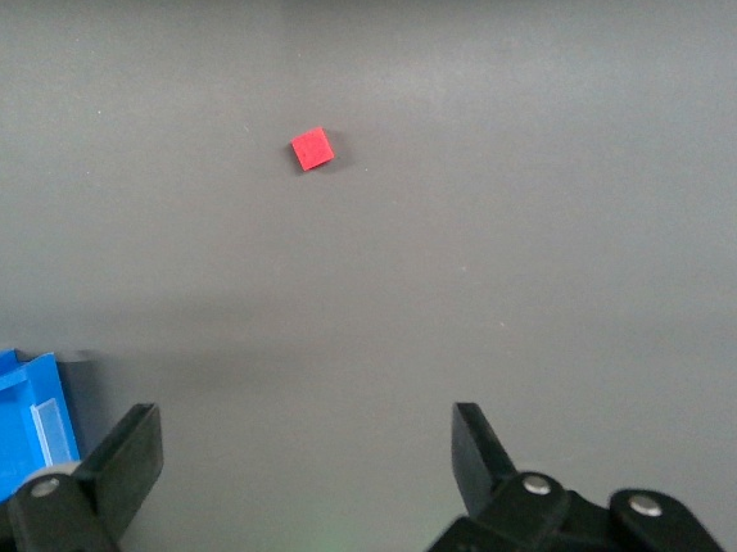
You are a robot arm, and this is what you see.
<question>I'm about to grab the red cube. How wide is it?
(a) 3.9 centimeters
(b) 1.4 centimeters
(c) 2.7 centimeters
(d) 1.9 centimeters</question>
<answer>(a)</answer>
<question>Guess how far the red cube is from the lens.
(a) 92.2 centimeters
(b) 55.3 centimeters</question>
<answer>(b)</answer>
